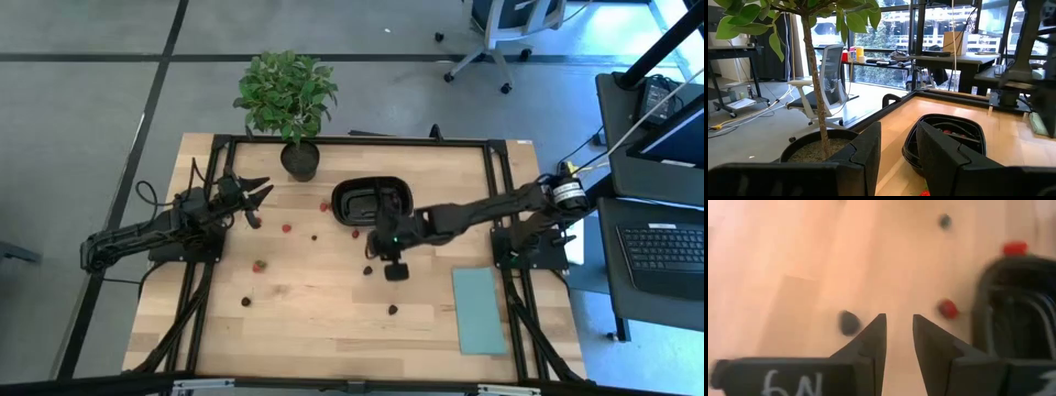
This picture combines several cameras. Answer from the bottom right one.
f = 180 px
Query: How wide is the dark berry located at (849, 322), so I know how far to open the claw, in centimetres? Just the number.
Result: 2.5
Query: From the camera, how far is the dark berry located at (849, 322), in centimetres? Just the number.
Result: 19.8
